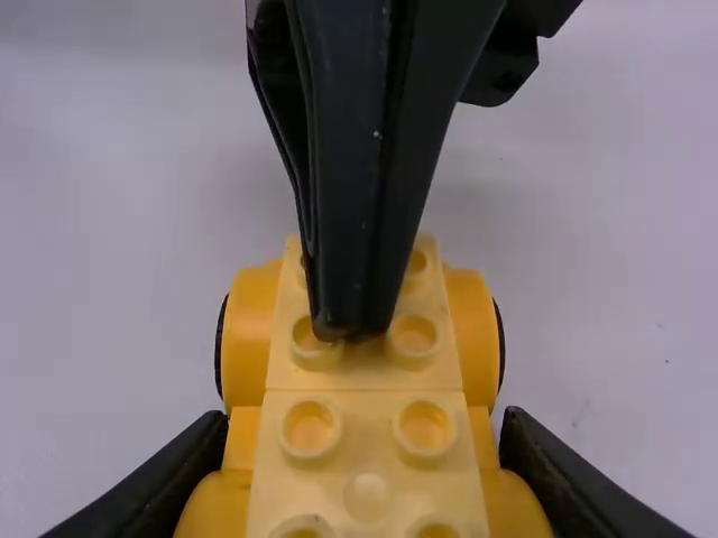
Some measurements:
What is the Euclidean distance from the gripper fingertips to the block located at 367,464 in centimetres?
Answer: Approximately 2.9 centimeters.
